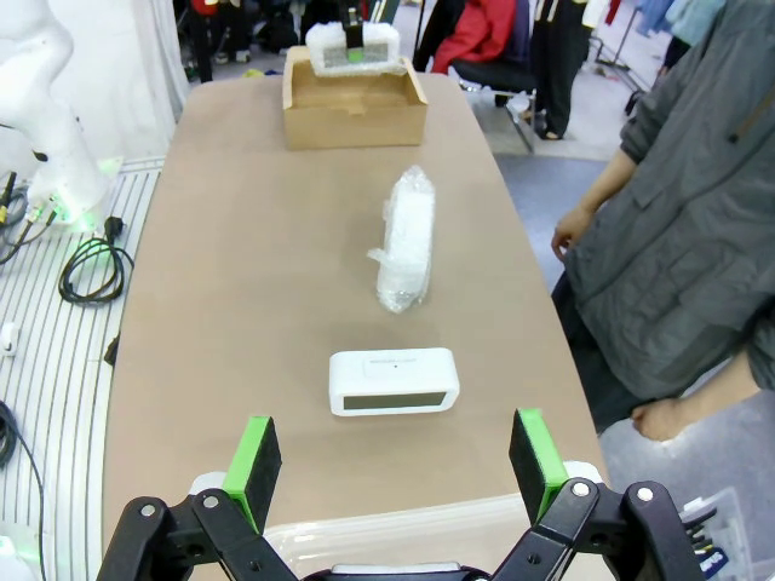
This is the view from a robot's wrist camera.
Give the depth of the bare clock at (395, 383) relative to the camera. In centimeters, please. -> 43.9
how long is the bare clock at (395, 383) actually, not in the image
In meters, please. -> 0.131
